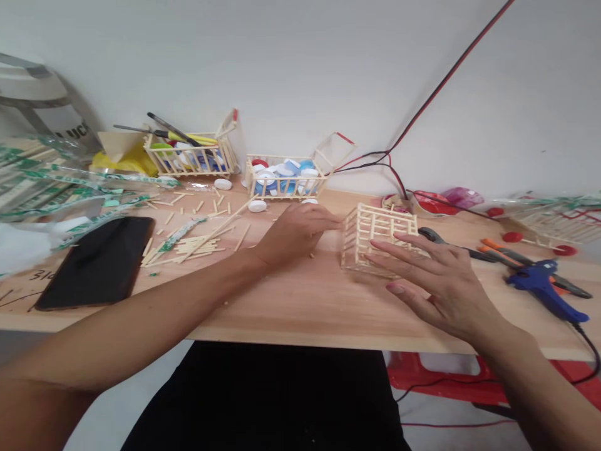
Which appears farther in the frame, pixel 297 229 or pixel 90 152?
pixel 90 152

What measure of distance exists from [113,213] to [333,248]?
0.34 metres

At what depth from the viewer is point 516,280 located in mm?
367

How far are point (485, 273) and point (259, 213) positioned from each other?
45.5cm

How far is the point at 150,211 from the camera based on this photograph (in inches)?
12.73

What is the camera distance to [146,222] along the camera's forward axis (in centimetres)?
30.5

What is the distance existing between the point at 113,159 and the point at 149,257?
0.703 ft

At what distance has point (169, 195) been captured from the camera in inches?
13.78

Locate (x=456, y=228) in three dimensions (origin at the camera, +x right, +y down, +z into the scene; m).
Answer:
(0.367, 0.009, 0.475)

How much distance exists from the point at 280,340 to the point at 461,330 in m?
0.19

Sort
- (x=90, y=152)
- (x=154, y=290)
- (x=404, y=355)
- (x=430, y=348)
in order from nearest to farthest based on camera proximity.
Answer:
(x=154, y=290) < (x=430, y=348) < (x=90, y=152) < (x=404, y=355)

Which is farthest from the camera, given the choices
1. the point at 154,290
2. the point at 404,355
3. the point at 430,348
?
the point at 404,355

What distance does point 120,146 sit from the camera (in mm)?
298

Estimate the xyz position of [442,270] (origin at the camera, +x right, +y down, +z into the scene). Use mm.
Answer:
(147, 63, 210)

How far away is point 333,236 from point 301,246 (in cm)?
12.8

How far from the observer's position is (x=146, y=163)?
351 mm

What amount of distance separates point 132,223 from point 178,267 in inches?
4.82

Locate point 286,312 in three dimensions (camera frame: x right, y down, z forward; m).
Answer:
(-0.018, 0.148, 0.256)

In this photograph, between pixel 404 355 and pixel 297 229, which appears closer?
pixel 297 229

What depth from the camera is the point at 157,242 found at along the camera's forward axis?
0.29m

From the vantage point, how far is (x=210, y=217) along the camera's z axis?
0.34 meters

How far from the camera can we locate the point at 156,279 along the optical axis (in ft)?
0.82

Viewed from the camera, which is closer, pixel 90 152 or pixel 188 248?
pixel 188 248
